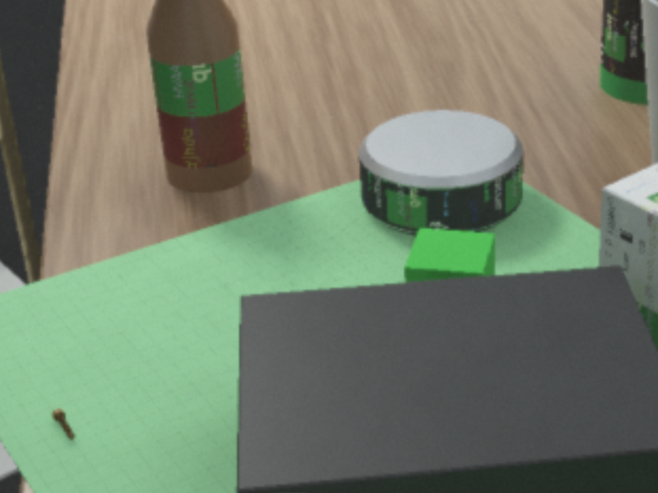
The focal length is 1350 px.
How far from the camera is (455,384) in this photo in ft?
1.589

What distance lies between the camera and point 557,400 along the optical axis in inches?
18.56

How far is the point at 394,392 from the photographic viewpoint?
19.01 inches

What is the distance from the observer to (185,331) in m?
0.623
